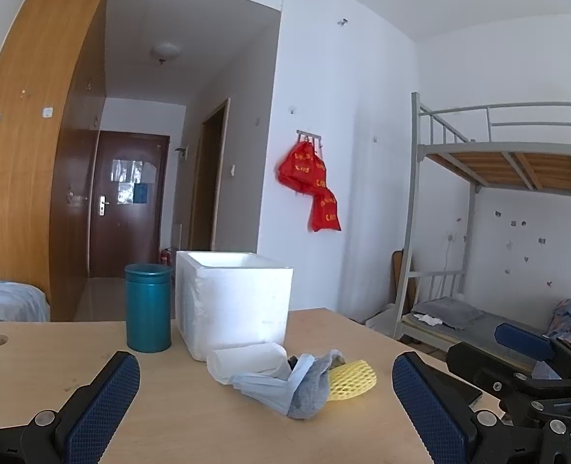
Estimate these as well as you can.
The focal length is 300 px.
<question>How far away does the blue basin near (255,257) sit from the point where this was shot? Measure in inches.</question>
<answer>Not in the image</answer>
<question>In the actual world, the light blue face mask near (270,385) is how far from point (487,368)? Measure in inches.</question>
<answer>10.8</answer>
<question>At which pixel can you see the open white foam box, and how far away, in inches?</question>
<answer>(235,305), 18.3 in</answer>
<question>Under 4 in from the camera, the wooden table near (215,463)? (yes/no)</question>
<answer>No</answer>
